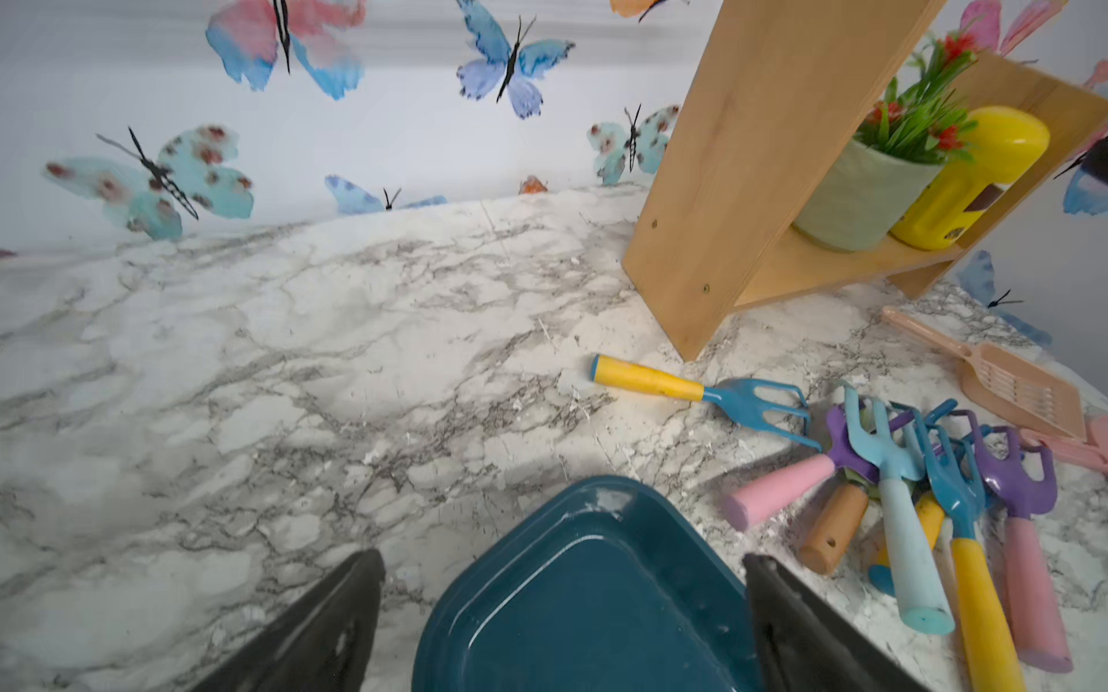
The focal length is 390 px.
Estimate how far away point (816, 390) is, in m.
0.39
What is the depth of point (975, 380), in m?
0.40
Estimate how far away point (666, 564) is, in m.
0.26
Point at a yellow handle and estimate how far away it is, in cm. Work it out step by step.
Pixel: (617, 373)
Opposite edges: (592, 367), (703, 394)
Apparent size = √((703 - 592)² + (394 - 367)²) = 114 px
Actual size ≈ 10.1 cm
Depth = focal length · actual size / apparent size = 390 · 10.1 / 114 = 34.6 cm
